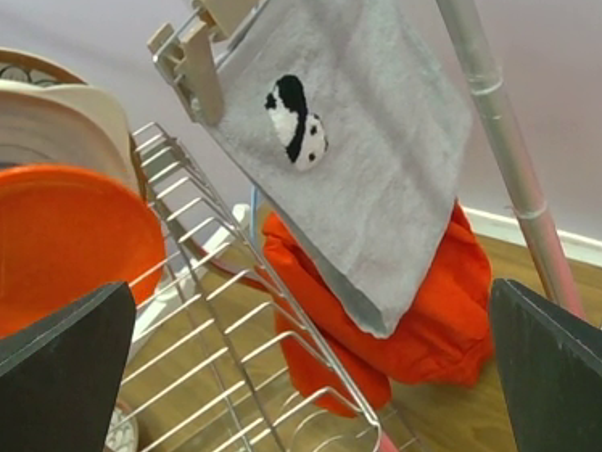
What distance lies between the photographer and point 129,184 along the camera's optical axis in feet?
1.46

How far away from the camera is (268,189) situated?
393mm

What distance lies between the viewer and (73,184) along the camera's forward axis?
0.41 m

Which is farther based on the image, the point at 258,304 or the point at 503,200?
the point at 258,304

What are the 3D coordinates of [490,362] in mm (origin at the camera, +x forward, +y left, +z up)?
(667, -202, -146)

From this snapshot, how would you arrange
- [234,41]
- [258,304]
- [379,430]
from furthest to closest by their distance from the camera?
[258,304] > [234,41] > [379,430]

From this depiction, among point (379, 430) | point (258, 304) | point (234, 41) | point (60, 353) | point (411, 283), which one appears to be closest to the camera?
point (60, 353)

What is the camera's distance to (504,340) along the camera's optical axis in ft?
0.45

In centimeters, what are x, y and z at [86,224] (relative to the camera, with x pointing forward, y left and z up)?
(43.4, 14.5, 0.1)

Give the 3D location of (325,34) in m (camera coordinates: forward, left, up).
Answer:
(0.454, -0.018, 0.138)

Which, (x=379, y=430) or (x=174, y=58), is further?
(x=174, y=58)

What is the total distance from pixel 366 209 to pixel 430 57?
0.592 feet

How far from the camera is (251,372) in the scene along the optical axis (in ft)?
2.67

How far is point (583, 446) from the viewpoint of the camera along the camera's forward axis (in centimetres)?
9.3

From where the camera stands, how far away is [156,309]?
97.1 cm

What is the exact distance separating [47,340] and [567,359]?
0.09 meters

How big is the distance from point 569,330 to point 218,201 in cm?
32.2

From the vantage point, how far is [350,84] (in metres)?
0.48

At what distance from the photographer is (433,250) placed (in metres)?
0.53

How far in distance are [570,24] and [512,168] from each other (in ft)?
0.72

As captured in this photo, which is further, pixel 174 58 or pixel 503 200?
pixel 503 200

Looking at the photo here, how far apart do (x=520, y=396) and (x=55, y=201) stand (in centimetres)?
36.0

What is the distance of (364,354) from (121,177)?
9.47 inches
